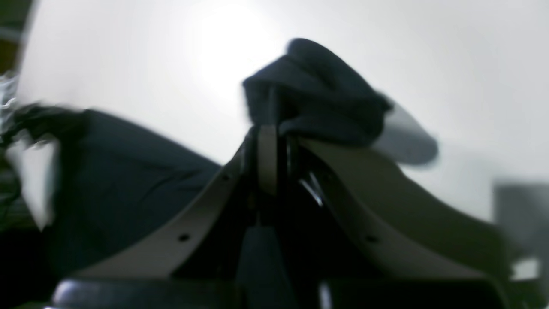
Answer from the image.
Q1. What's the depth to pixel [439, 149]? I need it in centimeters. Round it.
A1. Along the camera's viewing axis, pixel [439, 149] is 15 cm out.

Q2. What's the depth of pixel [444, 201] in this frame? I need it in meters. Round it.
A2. The camera sees pixel [444, 201] at a depth of 0.15 m.

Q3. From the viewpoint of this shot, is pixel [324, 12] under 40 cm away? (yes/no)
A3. Yes

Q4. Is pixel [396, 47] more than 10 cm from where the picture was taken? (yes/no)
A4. Yes

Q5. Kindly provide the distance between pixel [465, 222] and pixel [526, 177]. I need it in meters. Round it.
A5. In the real scene, pixel [465, 222] and pixel [526, 177] are separated by 0.04 m, point to point.

